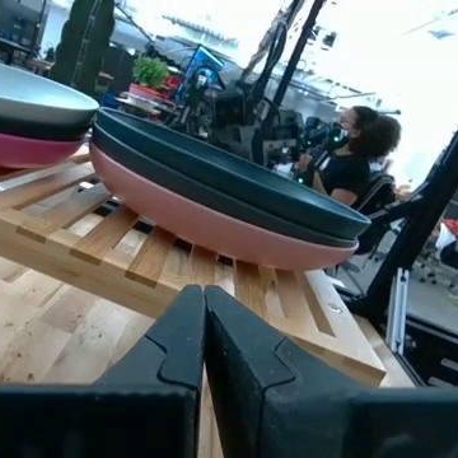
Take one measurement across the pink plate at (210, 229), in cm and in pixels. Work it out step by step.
True size: about 14.6 cm
Opposite edges: (102, 177), (328, 266)
Size in pixels = sqrt((328 - 102)^2 + (266 - 177)^2) = 243 px
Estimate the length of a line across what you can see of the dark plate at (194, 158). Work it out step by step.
True size: about 17.3 cm
Opposite edges: (97, 117), (361, 232)
Size in pixels = sqrt((361 - 97)^2 + (232 - 117)^2) = 288 px
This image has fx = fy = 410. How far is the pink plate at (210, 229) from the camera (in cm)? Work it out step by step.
Distance from the camera = focal length * true size / size in pixels = 410 * 14.6 / 243 = 24.6 cm
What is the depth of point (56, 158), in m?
0.273
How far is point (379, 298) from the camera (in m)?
0.842
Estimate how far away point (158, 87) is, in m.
2.668
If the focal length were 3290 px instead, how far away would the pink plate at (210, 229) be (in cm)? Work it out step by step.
Distance from the camera = focal length * true size / size in pixels = 3290 * 14.6 / 243 = 197.7 cm
